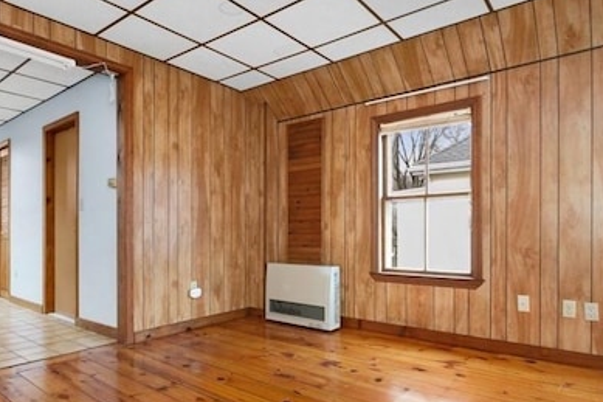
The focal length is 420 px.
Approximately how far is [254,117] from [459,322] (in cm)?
305

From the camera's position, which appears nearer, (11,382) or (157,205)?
(11,382)

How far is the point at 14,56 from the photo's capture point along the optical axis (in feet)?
12.0

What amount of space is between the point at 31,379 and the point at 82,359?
1.55 ft

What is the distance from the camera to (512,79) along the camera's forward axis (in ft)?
11.6

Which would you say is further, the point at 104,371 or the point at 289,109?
the point at 289,109

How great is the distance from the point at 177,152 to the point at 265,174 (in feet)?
4.00

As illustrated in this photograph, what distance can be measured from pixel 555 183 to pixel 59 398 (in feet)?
12.0

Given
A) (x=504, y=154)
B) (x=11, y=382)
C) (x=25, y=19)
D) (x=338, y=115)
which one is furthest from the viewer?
(x=338, y=115)

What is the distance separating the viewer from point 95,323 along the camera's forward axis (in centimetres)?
379

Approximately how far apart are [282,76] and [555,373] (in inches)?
136

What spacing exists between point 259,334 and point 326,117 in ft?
7.63

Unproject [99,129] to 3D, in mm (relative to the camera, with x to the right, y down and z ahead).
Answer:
(-1949, -675, 3974)

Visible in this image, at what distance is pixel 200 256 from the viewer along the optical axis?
4.17 m

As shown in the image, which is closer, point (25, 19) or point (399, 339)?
point (25, 19)

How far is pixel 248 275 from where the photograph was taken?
4698mm

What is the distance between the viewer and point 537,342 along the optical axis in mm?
3246

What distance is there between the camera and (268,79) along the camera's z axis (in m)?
4.48

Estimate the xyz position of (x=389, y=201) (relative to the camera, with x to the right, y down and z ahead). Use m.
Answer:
(0.84, 0.02, 4.15)

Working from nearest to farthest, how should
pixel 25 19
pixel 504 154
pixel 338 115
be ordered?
pixel 25 19 → pixel 504 154 → pixel 338 115

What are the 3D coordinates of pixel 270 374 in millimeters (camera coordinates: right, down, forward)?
(-215, 1182, 2725)

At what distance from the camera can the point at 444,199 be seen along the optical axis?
3.89m

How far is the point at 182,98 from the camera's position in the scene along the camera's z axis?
413 cm
